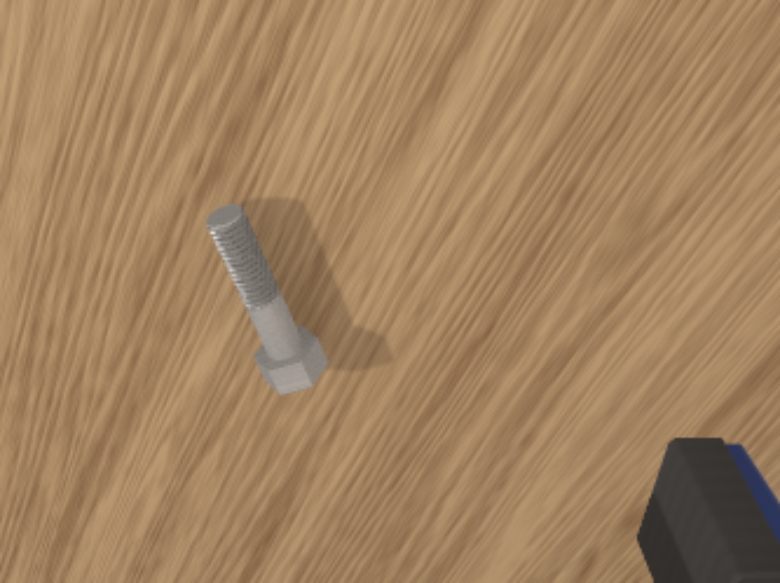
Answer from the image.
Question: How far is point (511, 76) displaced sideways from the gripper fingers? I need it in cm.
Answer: Right 5.4 centimeters.

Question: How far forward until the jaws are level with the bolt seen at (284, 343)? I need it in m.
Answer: 0.114 meters.

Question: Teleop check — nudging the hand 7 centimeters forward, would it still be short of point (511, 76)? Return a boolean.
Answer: True

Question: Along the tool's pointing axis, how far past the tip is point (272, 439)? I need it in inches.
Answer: 5.0 inches.

